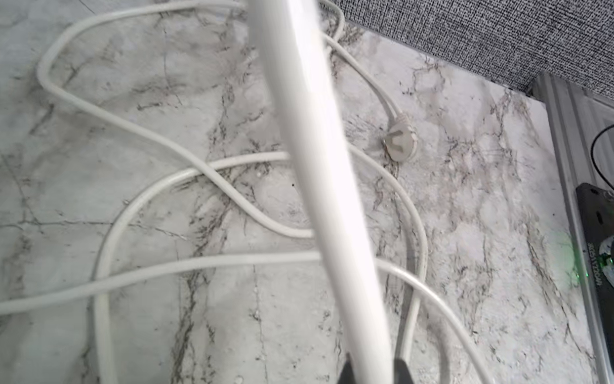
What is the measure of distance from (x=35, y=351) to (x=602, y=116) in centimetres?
64.2

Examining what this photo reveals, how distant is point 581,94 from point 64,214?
626mm

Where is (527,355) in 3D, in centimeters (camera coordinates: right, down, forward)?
(17.5, 12.2, 23.6)

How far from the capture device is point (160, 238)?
0.823 ft

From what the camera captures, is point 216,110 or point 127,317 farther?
point 216,110

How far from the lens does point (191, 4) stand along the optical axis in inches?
14.79

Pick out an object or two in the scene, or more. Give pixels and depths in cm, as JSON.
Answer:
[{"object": "white plug", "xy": [399, 140], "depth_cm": 30.4}]

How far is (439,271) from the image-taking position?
0.26 meters

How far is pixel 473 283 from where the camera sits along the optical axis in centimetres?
26.2

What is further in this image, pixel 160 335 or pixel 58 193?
pixel 58 193

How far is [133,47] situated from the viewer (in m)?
0.34

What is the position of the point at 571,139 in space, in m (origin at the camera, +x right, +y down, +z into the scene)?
(0.349, -0.065, 0.381)

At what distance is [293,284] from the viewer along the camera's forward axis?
245 millimetres

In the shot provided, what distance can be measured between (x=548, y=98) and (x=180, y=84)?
18.52 inches

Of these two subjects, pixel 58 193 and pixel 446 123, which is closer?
pixel 58 193

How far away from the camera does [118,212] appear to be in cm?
25.8

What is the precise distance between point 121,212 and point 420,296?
0.22 metres

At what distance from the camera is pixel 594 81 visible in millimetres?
442
